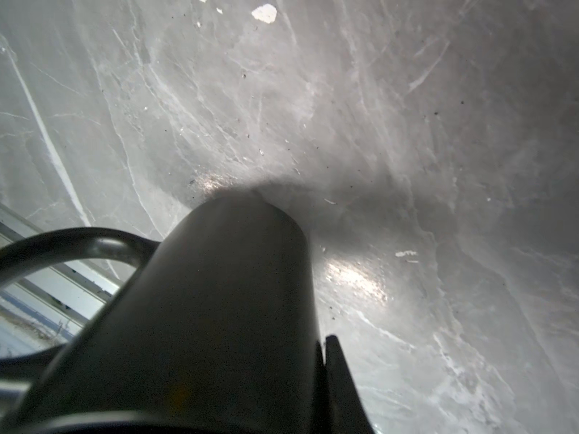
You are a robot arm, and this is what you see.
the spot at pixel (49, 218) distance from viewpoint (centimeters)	19.2
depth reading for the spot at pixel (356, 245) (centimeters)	14.6
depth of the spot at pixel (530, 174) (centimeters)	11.6
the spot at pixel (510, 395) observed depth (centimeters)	14.5
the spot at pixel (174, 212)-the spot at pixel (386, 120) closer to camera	spot at pixel (386, 120)
